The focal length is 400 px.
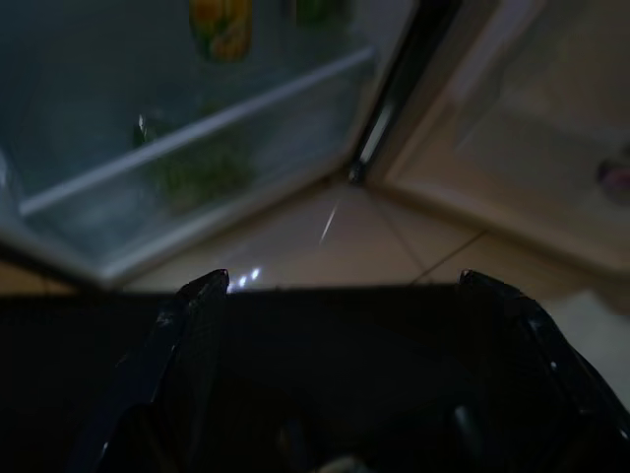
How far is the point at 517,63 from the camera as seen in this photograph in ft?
1.371

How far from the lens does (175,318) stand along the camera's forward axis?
0.079 m

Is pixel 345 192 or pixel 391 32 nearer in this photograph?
pixel 391 32

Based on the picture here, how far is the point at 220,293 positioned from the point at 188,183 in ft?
1.603

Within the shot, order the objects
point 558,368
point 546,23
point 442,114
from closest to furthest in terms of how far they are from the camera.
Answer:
point 558,368, point 546,23, point 442,114

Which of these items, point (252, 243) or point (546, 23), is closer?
point (546, 23)

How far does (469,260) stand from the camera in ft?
2.535

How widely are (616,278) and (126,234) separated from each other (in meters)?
0.934

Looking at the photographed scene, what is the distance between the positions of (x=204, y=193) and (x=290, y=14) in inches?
10.63

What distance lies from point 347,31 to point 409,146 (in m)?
0.183

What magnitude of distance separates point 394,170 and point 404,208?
0.433 ft

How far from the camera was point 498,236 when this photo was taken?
79.0 cm

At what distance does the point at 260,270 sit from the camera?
704mm

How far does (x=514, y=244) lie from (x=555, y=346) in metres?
0.807

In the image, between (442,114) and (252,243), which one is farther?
(252,243)

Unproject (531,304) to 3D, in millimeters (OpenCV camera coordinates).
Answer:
(45, 13, 80)

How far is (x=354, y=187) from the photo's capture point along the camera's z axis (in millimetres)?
791

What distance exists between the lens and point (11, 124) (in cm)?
43.3

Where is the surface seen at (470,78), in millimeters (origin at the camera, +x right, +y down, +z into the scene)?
(163, -168, 409)

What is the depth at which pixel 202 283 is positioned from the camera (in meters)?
0.094

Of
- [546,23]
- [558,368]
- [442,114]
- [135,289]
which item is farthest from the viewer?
[135,289]

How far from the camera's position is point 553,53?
39.4cm

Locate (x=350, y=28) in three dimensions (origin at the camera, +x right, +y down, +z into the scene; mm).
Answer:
(48, -276, 513)
